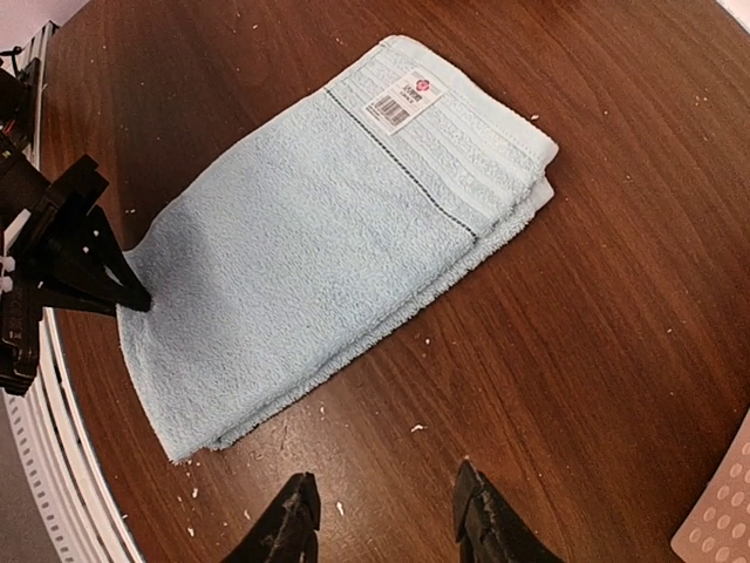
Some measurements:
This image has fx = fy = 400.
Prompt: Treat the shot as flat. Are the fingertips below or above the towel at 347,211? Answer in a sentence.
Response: In the shot, the fingertips are below the towel at 347,211.

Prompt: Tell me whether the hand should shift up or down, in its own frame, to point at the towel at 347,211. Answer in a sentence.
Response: Move up.

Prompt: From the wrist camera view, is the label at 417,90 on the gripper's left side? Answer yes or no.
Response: no

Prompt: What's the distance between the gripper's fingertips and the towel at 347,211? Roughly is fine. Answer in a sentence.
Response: The towel at 347,211 is 0.17m away.

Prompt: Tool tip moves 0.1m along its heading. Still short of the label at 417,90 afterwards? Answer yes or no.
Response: yes

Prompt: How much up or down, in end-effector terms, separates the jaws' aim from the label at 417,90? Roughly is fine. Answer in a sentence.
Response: Jog 0.10m up.

